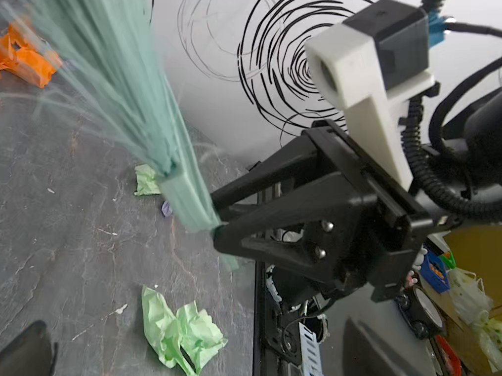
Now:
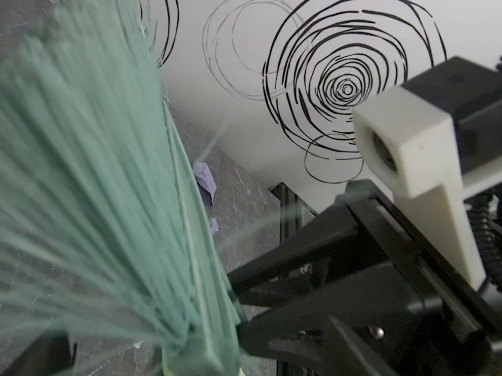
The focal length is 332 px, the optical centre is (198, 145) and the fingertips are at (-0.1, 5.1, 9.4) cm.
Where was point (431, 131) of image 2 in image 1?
[358, 50]
